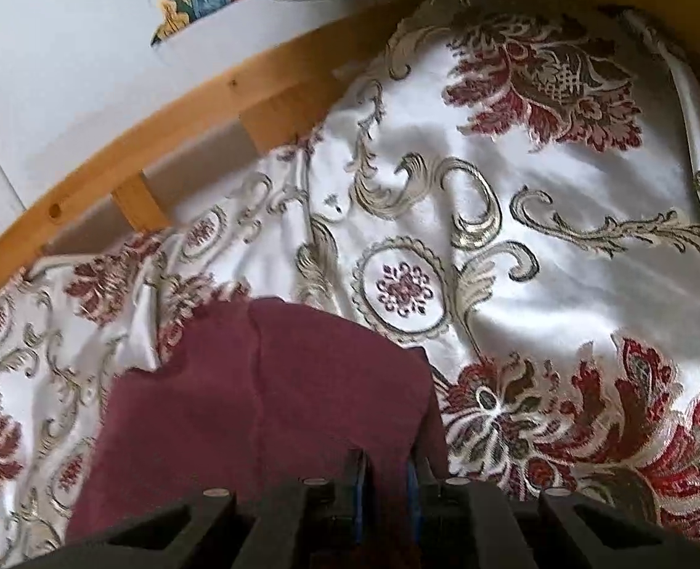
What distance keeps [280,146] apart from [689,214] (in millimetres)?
434

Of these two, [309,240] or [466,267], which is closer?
[466,267]

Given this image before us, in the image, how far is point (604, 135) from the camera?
258mm

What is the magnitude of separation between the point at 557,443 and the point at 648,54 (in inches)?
12.07

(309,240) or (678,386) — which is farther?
(309,240)

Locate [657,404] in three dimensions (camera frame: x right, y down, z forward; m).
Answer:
(0.109, 0.039, 0.132)

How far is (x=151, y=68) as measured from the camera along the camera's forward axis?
1.678ft

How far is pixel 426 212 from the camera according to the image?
301 mm

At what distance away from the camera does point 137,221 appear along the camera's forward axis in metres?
0.54

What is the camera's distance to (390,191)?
0.33 meters

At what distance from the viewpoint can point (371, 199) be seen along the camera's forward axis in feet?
1.13

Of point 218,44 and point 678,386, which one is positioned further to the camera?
point 218,44

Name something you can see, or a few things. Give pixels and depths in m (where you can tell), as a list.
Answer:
- wooden bed rail (133, 170): 0.507 m
- maroon garment (270, 392)
- bedspread (565, 232): 0.231 m

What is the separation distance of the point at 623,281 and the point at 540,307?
4.3 cm

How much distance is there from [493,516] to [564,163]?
0.814 ft

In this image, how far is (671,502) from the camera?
0.375ft

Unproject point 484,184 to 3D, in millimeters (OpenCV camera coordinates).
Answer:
(82, -63, 271)

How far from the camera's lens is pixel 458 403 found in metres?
0.22
